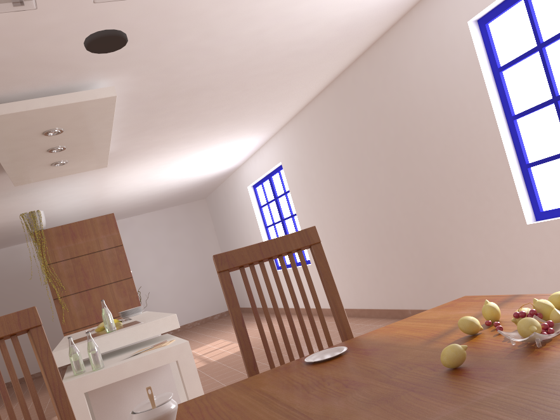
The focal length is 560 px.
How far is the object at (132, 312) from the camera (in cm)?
565.5
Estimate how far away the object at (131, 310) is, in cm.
565.5
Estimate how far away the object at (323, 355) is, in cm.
136.6
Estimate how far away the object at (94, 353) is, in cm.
332.1
